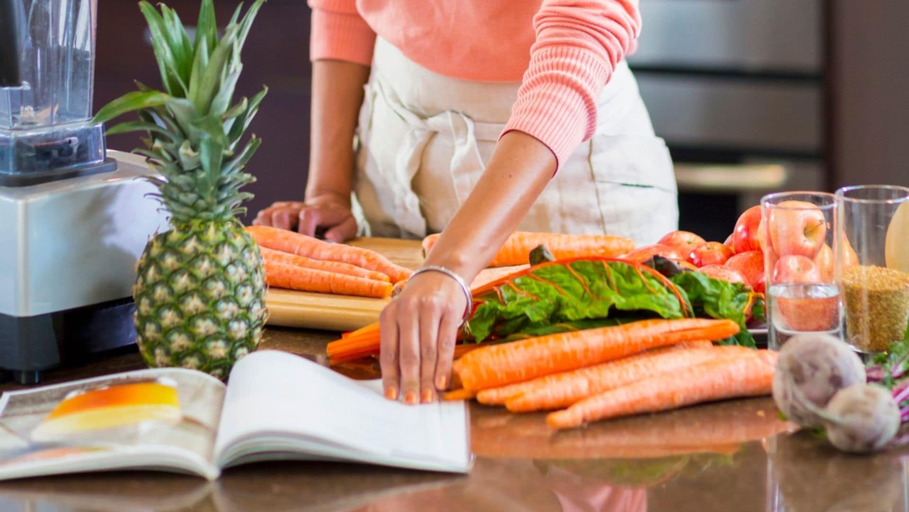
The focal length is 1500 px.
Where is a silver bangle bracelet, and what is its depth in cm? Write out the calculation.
Location: (455, 279)
Edges: (425, 265), (473, 306)
Apparent size = sqrt((473 - 425)**2 + (306 - 265)**2) = 63 px
Physical size ~ 5.7 cm
Distance from the camera = focal length * physical size / apparent size = 1500 * 5.7 / 63 = 135.7 cm
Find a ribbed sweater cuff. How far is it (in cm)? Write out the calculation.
Location: (559, 98)
Edges: (556, 169), (578, 48)
Apparent size = sqrt((578 - 556)**2 + (169 - 48)**2) = 123 px
Physical size ~ 12.4 cm
Distance from the camera = focal length * physical size / apparent size = 1500 * 12.4 / 123 = 151.2 cm
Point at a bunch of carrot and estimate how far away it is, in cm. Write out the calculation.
Location: (614, 371)
Edges: (454, 379), (772, 360)
Apparent size = sqrt((772 - 454)**2 + (379 - 360)**2) = 319 px
Physical size ~ 28.0 cm
Distance from the camera = focal length * physical size / apparent size = 1500 * 28.0 / 319 = 131.7 cm
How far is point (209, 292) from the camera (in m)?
1.330
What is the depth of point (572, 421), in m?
1.256
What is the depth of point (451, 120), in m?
1.884
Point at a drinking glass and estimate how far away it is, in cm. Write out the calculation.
Location: (800, 265)
Edges: (798, 192), (802, 331)
Apparent size = sqrt((802 - 798)**2 + (331 - 192)**2) = 139 px
Physical size ~ 12.4 cm
Distance from the camera = focal length * physical size / apparent size = 1500 * 12.4 / 139 = 133.8 cm
